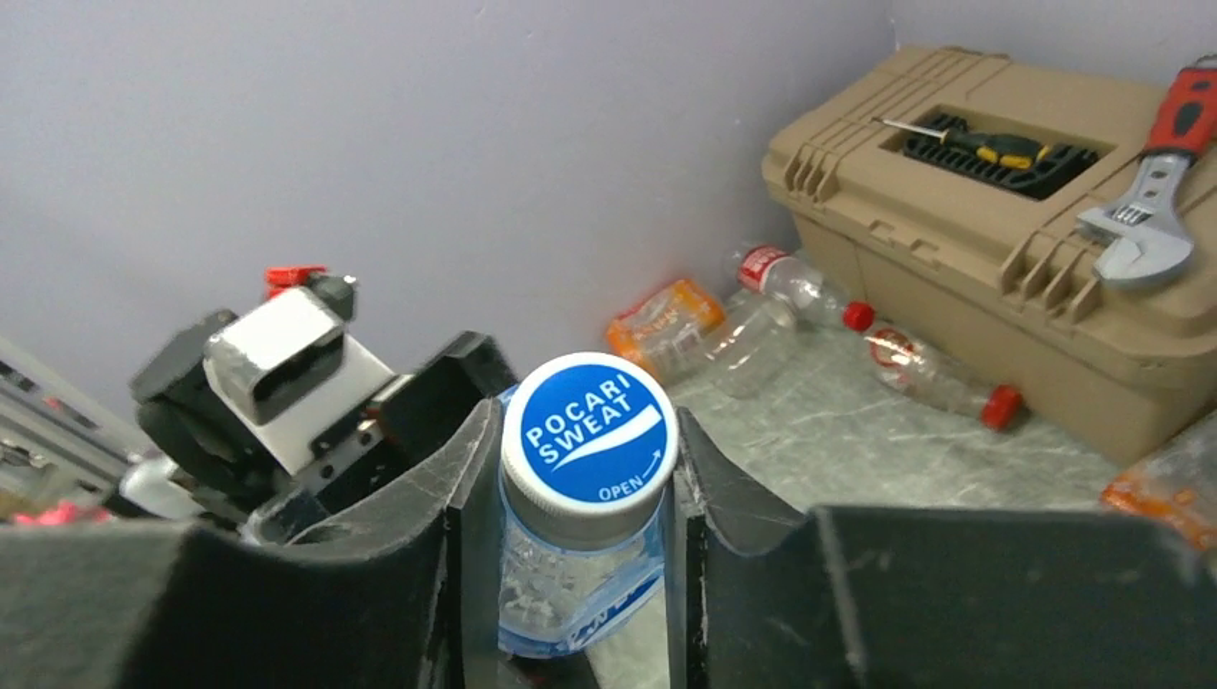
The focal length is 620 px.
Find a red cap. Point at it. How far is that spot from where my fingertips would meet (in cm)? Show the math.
Where the fingertips would meet: at (595, 420), depth ~ 14.9 cm
Red cap: at (1003, 405), depth ~ 55.6 cm
Forward = object depth - fingertip depth = 55.6 - 14.9 = 40.7 cm
Right of the fingertips ~ 35.1 cm
Down from the fingertips ~ 3.9 cm
Straight-line distance = sqrt(forward**2 + right**2 + down**2) = sqrt(40.7**2 + 35.1**2 + 3.9**2) = 53.9 cm
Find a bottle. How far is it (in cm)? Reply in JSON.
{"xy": [589, 422], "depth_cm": 11.6}
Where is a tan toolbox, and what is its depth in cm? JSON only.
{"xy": [965, 257], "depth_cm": 49.1}
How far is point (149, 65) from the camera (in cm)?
52.9
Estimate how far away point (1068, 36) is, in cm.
59.4
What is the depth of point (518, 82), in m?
0.64
